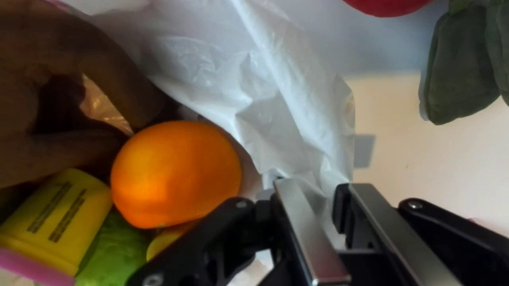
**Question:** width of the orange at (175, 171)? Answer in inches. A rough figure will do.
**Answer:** approx. 3 inches

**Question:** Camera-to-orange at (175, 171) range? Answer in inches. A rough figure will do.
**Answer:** approx. 6 inches

